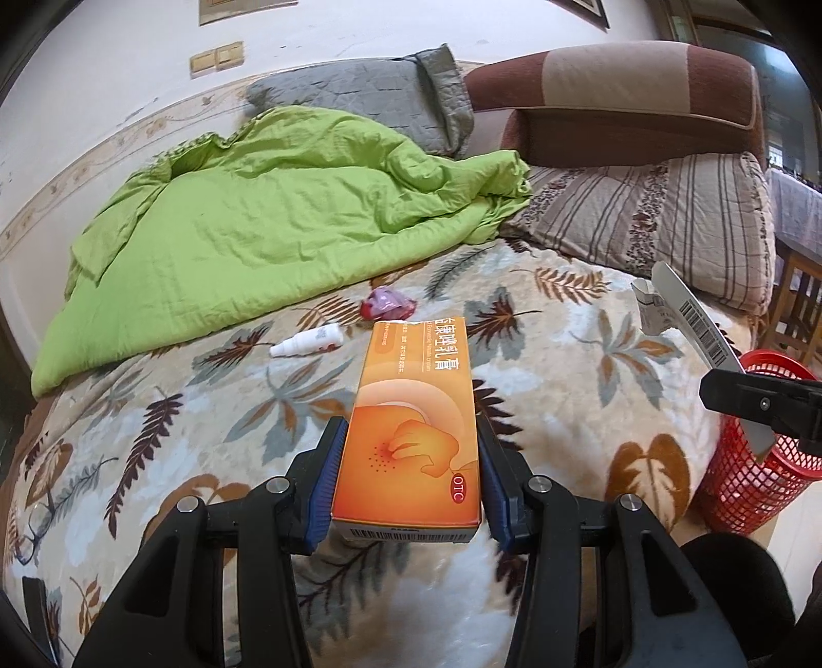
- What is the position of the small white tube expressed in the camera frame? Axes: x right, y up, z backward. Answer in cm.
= (-10.2, 0.6, -38.5)
